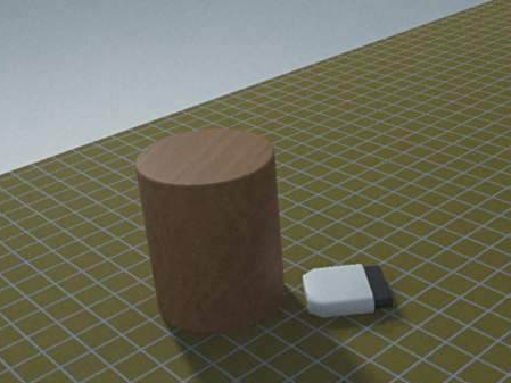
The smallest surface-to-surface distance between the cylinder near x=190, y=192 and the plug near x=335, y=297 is 1 cm.
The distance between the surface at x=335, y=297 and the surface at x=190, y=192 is 9 cm.
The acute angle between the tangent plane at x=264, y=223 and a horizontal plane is 90 deg.
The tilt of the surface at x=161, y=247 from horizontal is 90 deg.
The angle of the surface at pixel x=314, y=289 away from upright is 81 deg.
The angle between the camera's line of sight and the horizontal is 27 deg.
